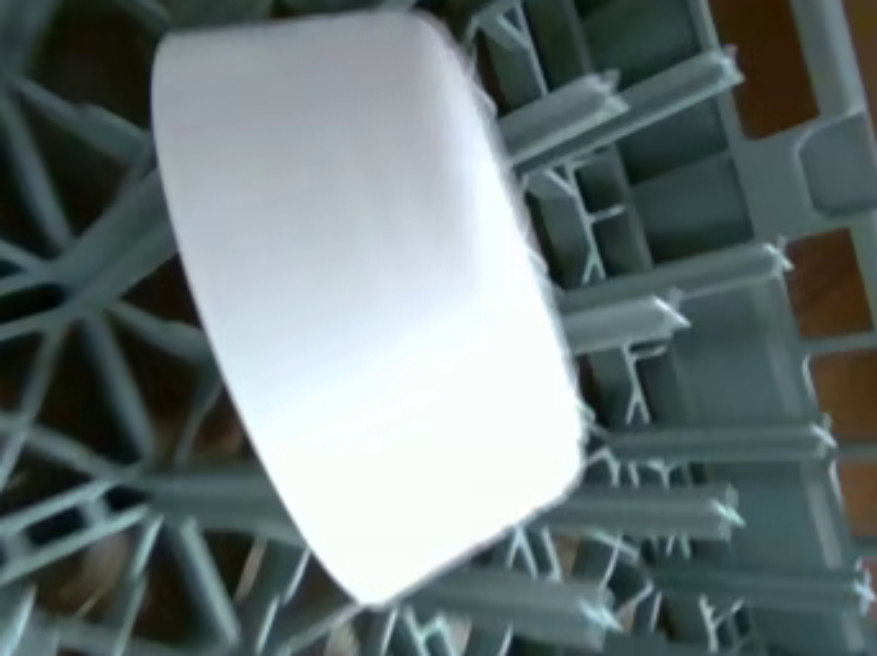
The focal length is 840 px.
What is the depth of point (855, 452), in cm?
28.9
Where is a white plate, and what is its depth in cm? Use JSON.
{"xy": [370, 295], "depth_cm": 12.5}
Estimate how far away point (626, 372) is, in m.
0.308
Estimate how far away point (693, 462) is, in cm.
31.0
